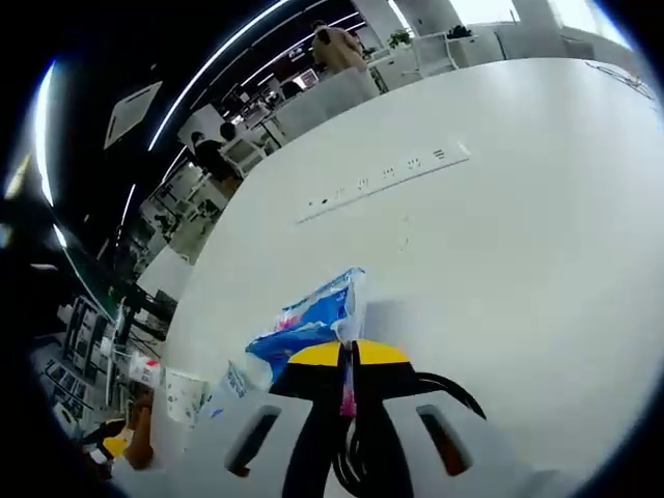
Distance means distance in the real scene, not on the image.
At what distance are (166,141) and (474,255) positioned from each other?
588.1 cm

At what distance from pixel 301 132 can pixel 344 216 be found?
2.569 ft

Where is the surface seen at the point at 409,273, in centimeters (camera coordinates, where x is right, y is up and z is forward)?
(6.8, -3.0, 21.0)

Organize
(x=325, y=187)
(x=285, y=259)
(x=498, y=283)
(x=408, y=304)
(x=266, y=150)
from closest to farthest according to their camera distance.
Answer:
1. (x=498, y=283)
2. (x=408, y=304)
3. (x=285, y=259)
4. (x=325, y=187)
5. (x=266, y=150)

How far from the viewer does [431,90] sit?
515mm

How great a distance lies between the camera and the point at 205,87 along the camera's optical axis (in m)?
3.294

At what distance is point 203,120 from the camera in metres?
3.644

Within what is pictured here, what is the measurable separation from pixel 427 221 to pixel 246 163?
2.799 meters

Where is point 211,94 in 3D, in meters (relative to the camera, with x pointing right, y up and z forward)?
(-2.960, 3.395, 3.489)

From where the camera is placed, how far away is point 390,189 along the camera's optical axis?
1.019 feet

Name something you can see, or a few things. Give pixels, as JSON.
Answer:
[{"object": "blue snack bag", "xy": [310, 321]}]

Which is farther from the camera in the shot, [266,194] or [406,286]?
[266,194]

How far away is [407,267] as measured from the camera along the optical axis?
0.710 ft

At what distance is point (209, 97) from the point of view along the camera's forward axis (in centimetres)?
349.9

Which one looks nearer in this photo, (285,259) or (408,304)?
(408,304)

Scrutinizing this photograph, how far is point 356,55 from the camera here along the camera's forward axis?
169.9 centimetres

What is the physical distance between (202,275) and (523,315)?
0.649m

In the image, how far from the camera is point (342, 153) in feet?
1.606
